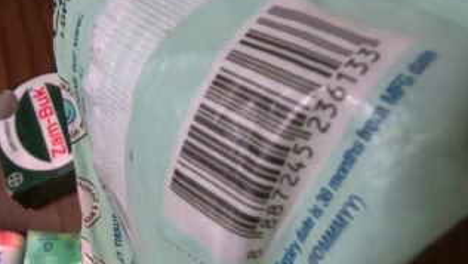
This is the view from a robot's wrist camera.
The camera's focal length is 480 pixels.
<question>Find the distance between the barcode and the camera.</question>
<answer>60 mm</answer>
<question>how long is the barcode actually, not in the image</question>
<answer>31 mm</answer>
